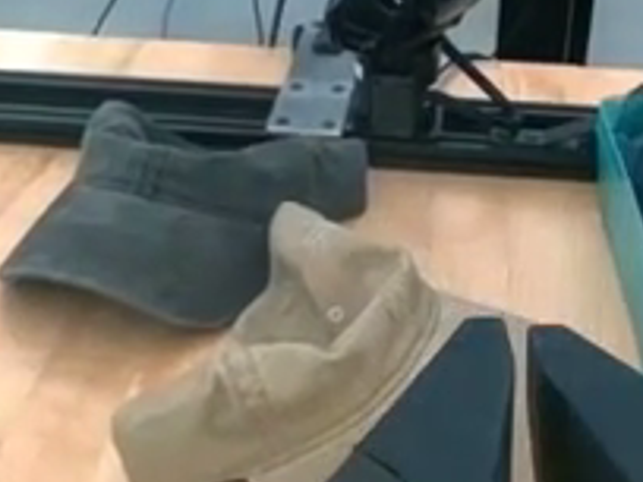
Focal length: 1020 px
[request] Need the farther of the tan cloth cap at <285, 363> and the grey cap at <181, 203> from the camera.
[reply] grey cap
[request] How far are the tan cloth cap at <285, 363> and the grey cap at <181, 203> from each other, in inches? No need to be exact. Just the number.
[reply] 7
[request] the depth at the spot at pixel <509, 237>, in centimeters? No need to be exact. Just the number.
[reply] 62
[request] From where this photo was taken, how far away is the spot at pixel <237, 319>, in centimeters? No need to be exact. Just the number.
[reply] 55
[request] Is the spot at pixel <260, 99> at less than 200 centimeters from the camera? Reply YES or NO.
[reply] YES
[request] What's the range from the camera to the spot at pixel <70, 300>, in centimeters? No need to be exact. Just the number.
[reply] 57
